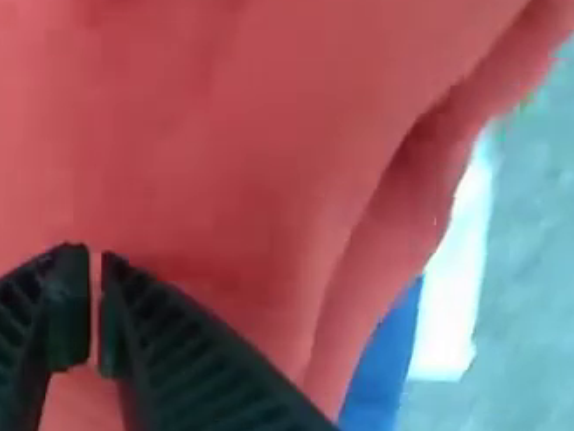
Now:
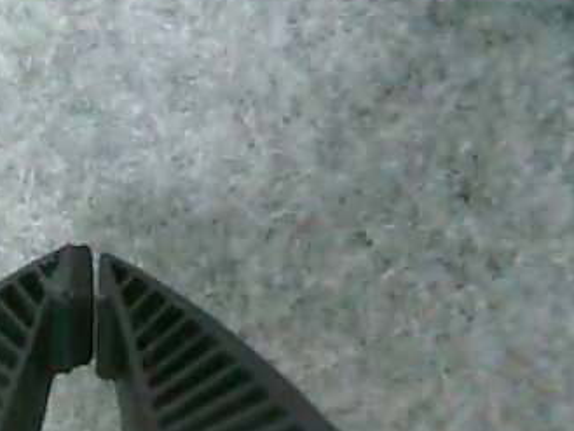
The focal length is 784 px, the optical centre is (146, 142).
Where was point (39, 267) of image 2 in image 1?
on the gripper
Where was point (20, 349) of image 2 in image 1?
on the gripper
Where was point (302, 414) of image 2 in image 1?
on the gripper
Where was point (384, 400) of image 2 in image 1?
out of view
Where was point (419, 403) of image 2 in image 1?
out of view
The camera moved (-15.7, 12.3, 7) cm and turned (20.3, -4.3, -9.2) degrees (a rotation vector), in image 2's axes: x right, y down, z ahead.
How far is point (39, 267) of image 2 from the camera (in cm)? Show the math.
Same point in image 1: it moves with the camera, so can't triangulate
Depth by eye: about 12.2 cm
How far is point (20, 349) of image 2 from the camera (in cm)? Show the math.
Same point in image 1: it moves with the camera, so can't triangulate
Depth by eye: about 10.6 cm
